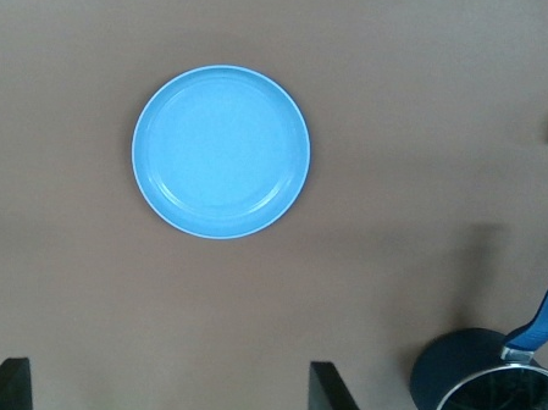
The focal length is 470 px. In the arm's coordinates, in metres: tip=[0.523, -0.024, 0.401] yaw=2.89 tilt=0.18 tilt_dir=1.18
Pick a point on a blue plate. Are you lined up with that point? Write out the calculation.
Blue plate: pixel (220, 143)
Spot straight below the gripper: (201, 151)
Gap right in the picture ≈ 0.022 m
Gap up in the picture ≈ 0.009 m
Picture right, in the arm's axes = (cos(yaw), sin(yaw)) = (cos(2.89), sin(2.89)) = (-0.969, 0.249)
Picture up, in the arm's axes = (-sin(yaw), cos(yaw)) = (-0.249, -0.969)
Move = gap right * picture right + gap up * picture up = 0.022 * (-0.969, 0.249) + 0.009 * (-0.249, -0.969) = (-0.024, -0.003) m
New position = tip + move = (0.523, -0.024) + (-0.024, -0.003) = (0.499, -0.027) m
Distance to move = sqrt((-0.024)^2 + (-0.003)^2) = 0.024 m
Lined up (within 0.02 m)? 0.024 >= 0.02, so no
